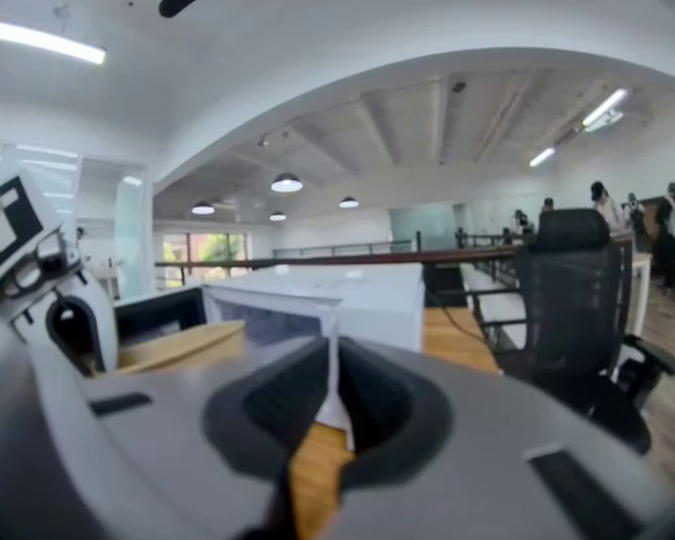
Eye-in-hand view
Operator: Depth comparison between the spot at pixel (418,256) and the spot at pixel (167,174): which is farther?
Robot: the spot at pixel (167,174)
Operator: Estimate the camera's range to the spot at pixel (163,321). (in metres)
Robot: about 0.30 m
Operator: What's the distance to the spot at pixel (405,182) from the camera position? (in metres)
Robot: about 5.40 m
Operator: I need the depth offset of the spot at pixel (408,240) relative to the spot at pixel (164,138), please. (in metres)
Robot: about 3.66 m
Operator: Give me the range from the camera to the spot at pixel (299,240). (in metres)
Robot: about 6.70 m
Operator: Roughly how far is the spot at pixel (164,138) from the spot at pixel (418,256) in the actual scene? (in metres)
Robot: about 3.78 m
Operator: How much is the distance from the spot at pixel (163,321) to the spot at pixel (408,240)? (in metres)
Robot: about 6.06 m
